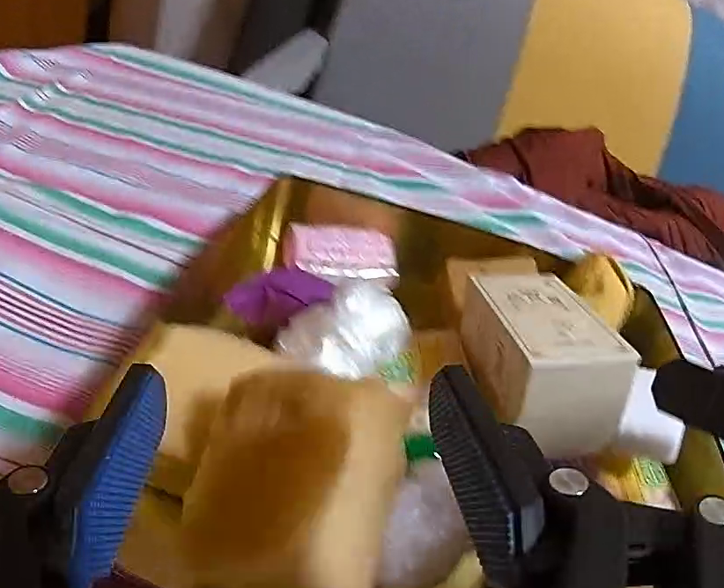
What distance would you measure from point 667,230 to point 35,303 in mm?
720

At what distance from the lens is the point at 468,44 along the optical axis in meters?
0.97

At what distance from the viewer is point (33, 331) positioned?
0.778 feet

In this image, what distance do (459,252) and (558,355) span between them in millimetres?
172

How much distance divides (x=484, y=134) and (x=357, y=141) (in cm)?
57.2

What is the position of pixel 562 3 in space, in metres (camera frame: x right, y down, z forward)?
(0.421, -0.562, 0.923)

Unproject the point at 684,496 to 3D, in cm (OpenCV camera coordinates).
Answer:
(16.9, 10.9, 23.3)

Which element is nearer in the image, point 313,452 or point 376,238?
point 313,452

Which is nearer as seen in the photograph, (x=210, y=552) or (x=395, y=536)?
(x=210, y=552)

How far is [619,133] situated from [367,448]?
1.07 meters

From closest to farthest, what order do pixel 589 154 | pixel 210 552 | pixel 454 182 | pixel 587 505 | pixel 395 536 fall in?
pixel 587 505 → pixel 210 552 → pixel 395 536 → pixel 454 182 → pixel 589 154

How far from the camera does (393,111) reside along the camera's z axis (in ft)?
3.38

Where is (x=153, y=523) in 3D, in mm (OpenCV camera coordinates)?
(-76, 90, 183)

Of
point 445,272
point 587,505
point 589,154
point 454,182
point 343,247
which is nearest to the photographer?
point 587,505

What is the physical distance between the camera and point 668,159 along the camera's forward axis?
1.02m

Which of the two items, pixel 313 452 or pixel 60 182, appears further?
pixel 60 182

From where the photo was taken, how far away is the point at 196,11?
1.24m

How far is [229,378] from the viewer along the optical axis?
20.4 centimetres

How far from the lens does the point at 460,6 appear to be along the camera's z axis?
3.093ft

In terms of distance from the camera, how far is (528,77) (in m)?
0.98

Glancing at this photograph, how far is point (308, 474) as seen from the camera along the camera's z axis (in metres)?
0.14

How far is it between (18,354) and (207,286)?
102 mm

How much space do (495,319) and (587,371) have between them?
0.161 ft
